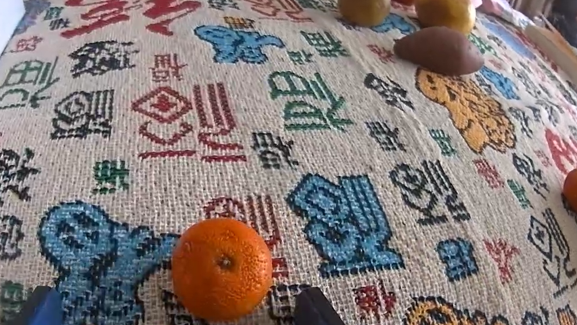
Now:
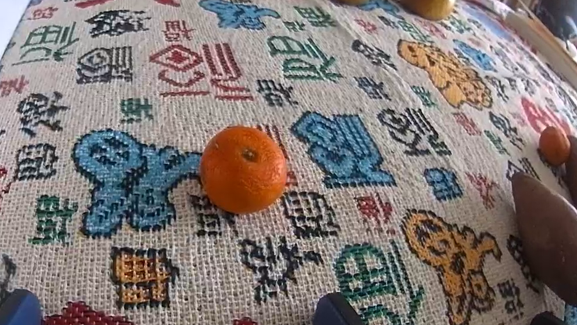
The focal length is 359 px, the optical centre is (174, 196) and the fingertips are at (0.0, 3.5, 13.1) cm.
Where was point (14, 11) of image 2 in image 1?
out of view
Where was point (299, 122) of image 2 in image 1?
[298, 189]
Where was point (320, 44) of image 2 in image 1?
[328, 80]
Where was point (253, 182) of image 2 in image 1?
[227, 296]
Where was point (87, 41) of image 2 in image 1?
[67, 82]
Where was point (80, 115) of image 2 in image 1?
[50, 181]
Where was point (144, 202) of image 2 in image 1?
[111, 297]
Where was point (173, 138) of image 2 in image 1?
[148, 215]
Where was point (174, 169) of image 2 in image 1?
[147, 256]
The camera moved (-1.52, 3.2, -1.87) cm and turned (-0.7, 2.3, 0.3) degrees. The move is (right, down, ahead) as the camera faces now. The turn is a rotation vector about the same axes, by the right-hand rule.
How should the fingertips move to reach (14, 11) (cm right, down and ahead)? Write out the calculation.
In image 1: out of view, so can't triangulate
Depth by eye ≈ 23.2 cm
Right of the camera ≈ -12.4 cm
Down from the camera ≈ -14.4 cm
From the fingertips = (right, down, depth) - fingertips = (-12.4, -14.4, 23.2) - (0.0, 3.5, 13.1) = (-12.4, -17.9, 10.1) cm
Between the fingers? no
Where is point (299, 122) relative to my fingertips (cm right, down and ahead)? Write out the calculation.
In image 1: (298, 189)
Lens distortion: too large to triangulate
Depth by eye ≈ 16.8 cm
Right of the camera ≈ 6.2 cm
Down from the camera ≈ -3.7 cm
From the fingertips = (right, down, depth) - fingertips = (6.2, -3.7, 16.8) - (0.0, 3.5, 13.1) = (6.2, -7.2, 3.7) cm
Between the fingers? no
